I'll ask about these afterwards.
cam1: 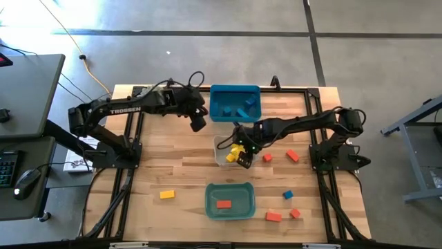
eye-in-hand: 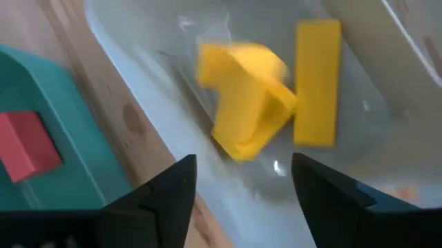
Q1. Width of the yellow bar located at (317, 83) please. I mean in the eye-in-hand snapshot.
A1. Looks like 30 mm.

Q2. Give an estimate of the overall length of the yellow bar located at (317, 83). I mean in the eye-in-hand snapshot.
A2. Looks like 92 mm.

